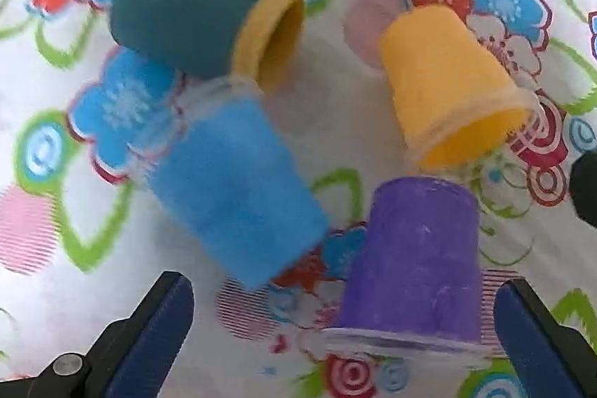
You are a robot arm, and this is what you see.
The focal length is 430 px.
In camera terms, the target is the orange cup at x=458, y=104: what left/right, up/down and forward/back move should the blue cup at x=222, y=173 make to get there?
Right: 10 centimeters, up: 3 centimeters and forward: 1 centimeter
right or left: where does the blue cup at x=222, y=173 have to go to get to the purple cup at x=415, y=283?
Right
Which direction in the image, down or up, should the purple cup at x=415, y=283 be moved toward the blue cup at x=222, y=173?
Up
